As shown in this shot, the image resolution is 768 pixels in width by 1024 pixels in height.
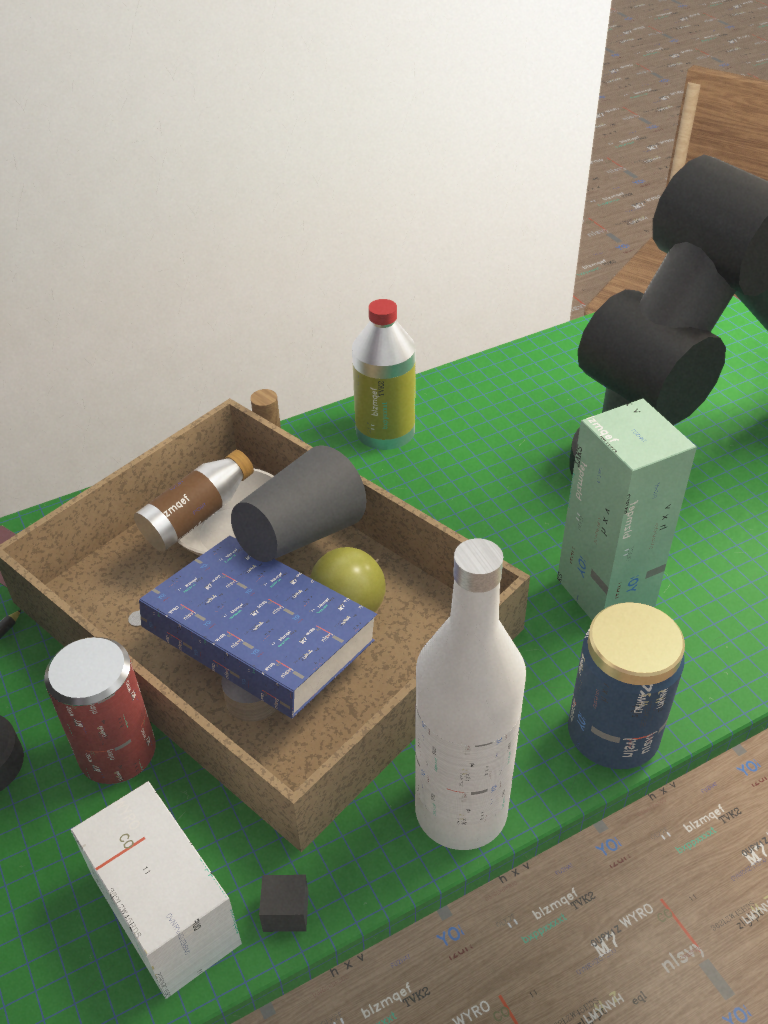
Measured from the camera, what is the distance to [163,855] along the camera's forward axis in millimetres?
726

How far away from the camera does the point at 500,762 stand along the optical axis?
0.730m

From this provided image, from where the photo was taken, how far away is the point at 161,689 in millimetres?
832

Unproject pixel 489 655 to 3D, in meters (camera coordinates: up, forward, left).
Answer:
(-0.094, 0.663, -0.069)

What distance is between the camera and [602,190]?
139.58 inches

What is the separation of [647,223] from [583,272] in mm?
392

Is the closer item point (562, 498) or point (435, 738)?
point (435, 738)

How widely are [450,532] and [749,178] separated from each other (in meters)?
0.426

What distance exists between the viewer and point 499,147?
1.458 meters

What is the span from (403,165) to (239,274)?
272 mm

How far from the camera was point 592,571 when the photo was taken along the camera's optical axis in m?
0.938

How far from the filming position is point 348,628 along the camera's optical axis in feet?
2.896

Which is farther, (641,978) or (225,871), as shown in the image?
(641,978)

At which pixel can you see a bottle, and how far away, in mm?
[192, 500], 984 mm

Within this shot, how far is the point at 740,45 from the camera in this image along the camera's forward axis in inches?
176.38

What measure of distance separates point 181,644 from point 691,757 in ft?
1.473

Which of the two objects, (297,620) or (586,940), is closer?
(297,620)

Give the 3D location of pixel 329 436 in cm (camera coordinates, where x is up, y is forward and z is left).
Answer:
(8.7, 117.4, 6.3)

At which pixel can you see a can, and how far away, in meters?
(101, 709), 0.780 meters
